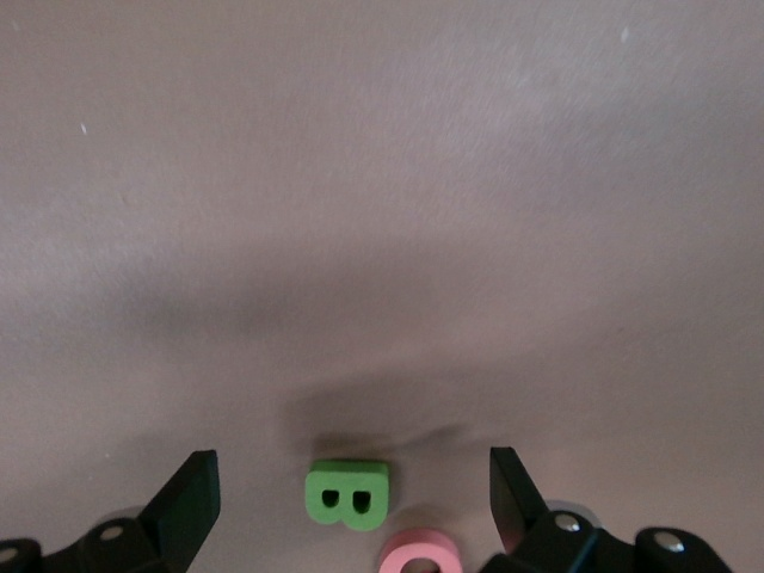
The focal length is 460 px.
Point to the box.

can't see any box

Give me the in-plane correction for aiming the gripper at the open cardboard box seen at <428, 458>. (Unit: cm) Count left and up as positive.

no open cardboard box in this image

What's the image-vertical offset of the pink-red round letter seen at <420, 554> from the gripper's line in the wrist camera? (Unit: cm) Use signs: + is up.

-4.4

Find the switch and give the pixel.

not visible

